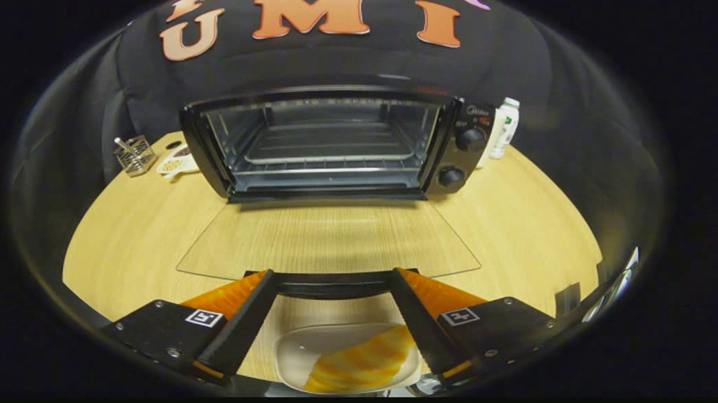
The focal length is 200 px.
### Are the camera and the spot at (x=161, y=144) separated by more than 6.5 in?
yes

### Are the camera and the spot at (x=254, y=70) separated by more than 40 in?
no

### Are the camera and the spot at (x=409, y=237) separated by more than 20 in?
no

